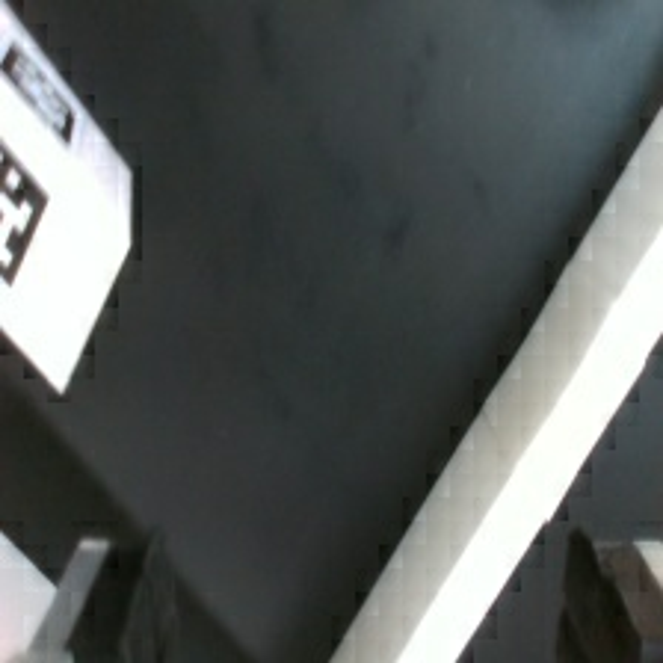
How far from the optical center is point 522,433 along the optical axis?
185 mm

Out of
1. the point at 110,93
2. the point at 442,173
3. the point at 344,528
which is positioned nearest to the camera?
the point at 110,93

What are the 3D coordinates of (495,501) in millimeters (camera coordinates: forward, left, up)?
(183, -62, -39)

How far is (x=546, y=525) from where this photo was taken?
227 mm

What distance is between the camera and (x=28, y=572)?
0.187 meters

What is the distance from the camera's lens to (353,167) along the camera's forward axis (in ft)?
0.586

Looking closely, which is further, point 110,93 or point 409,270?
point 409,270

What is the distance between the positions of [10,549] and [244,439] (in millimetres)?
93

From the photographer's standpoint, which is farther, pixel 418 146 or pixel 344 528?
pixel 344 528

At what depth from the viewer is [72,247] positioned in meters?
0.135

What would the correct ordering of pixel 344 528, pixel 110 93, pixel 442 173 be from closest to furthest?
pixel 110 93 < pixel 442 173 < pixel 344 528

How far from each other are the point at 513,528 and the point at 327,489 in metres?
0.077

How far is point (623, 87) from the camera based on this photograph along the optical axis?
189mm

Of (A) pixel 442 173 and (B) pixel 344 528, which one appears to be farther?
(B) pixel 344 528

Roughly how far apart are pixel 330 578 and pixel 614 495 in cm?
14.1

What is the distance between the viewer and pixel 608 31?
18.3 centimetres

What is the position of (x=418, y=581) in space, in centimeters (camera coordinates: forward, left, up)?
(19.9, -3.5, -6.1)

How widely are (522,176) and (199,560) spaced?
162 mm

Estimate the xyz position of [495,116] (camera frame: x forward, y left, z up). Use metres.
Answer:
(0.183, -0.062, 0.046)

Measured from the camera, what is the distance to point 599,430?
181 millimetres

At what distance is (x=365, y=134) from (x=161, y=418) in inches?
4.01

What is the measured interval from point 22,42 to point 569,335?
20.0 cm

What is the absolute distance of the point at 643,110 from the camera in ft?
0.630
